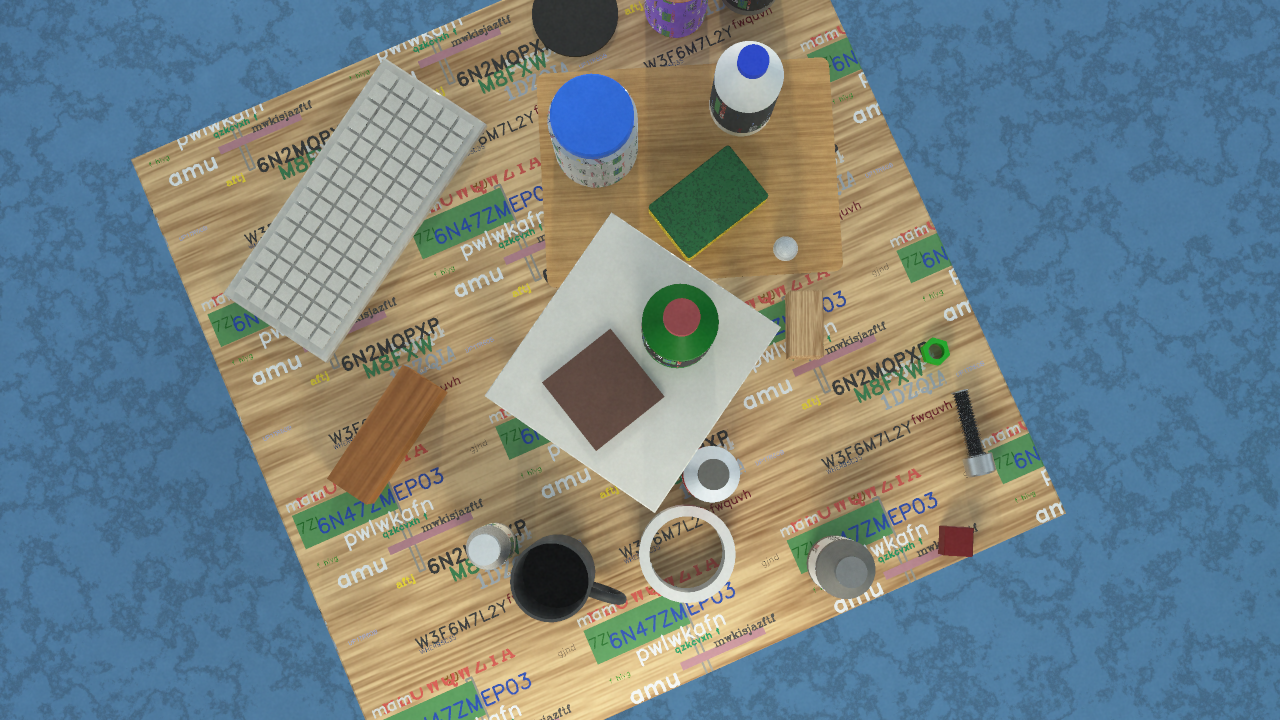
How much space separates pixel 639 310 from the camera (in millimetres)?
1263

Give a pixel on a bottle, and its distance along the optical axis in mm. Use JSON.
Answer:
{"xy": [711, 474], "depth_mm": 1329}

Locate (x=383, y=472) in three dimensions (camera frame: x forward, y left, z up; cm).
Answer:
(140.7, 25.9, -11.4)

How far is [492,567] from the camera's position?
1.365 m

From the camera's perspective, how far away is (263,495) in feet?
6.722

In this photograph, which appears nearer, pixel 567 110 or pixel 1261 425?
pixel 567 110

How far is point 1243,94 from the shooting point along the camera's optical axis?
6.863 ft

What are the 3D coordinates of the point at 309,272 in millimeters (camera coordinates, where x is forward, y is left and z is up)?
(1452, 345, 91)

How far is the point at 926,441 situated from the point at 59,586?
1314mm

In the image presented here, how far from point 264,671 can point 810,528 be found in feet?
3.187

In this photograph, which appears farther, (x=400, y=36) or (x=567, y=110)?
(x=400, y=36)

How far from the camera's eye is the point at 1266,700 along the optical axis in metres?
2.026

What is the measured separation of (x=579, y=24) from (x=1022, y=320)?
91.2cm

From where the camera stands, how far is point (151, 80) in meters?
2.095

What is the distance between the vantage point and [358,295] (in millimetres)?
1448

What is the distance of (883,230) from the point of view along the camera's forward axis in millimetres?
1470

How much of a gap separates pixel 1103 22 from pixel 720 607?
1.183 m

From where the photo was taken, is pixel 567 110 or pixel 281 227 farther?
pixel 281 227
